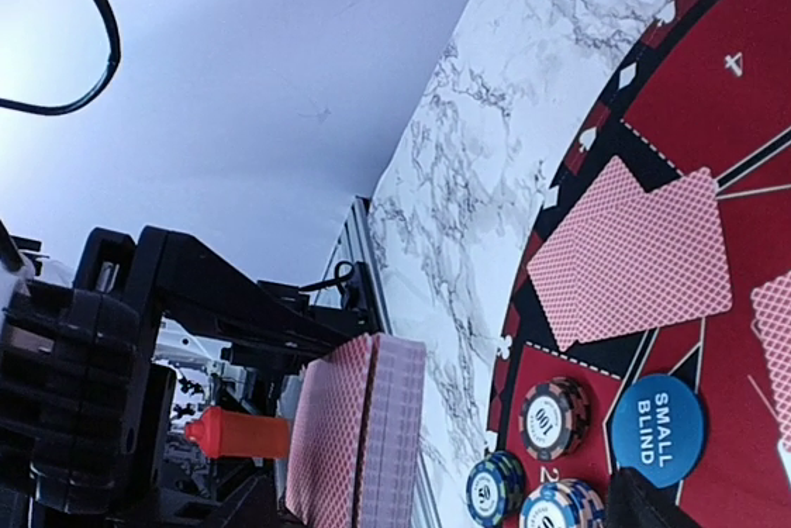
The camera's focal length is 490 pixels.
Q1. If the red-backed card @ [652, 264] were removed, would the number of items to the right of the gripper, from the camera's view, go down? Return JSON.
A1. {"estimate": "yes"}

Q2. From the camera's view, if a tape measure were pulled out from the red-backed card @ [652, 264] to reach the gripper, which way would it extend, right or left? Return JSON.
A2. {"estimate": "left"}

